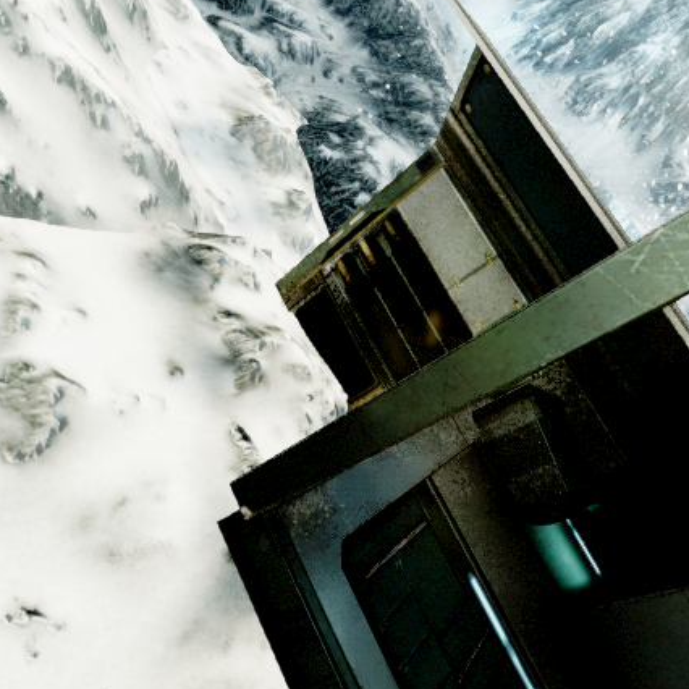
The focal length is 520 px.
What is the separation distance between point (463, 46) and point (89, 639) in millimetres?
30028

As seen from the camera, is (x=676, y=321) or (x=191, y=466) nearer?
(x=676, y=321)

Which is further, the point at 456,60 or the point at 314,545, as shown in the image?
the point at 456,60

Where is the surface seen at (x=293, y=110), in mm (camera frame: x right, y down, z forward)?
(-1035, -4703, 10299)

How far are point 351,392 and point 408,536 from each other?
11.9ft

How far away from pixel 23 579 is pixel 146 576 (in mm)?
728

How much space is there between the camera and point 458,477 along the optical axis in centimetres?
307

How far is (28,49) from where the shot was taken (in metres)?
4.78

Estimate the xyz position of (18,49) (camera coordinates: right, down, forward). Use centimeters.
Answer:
(-304, -275, 470)

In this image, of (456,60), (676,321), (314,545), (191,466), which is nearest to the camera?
(314,545)

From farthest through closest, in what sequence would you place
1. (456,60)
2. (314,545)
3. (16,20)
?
(456,60), (16,20), (314,545)

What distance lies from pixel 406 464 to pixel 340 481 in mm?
562

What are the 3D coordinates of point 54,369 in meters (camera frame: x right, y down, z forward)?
(-1.99, 0.17, 3.50)

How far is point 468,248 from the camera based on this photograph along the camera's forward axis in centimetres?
499

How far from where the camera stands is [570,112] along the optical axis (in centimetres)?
2590

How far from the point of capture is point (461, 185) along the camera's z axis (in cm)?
494

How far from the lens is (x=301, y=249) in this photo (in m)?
8.20

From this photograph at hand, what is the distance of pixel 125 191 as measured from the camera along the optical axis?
5.40m

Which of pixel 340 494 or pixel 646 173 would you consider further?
pixel 646 173

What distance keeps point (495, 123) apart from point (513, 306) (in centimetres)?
161

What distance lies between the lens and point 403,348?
223 inches

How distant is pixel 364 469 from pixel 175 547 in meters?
1.88

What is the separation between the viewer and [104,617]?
10.2 ft
